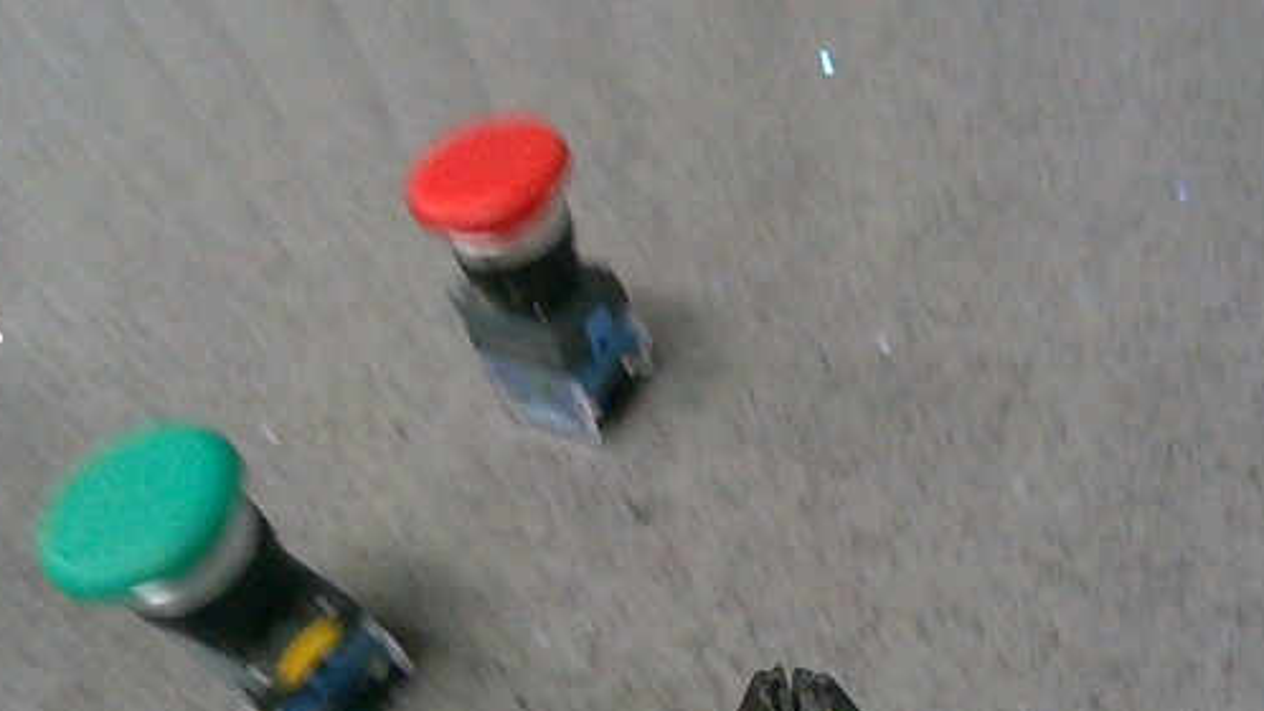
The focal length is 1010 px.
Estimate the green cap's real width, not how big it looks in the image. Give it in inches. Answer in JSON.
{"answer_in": 1.5}
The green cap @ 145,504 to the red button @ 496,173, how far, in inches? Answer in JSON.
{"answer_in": 4.1}
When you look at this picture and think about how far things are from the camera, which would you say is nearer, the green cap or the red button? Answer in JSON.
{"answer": "green cap"}
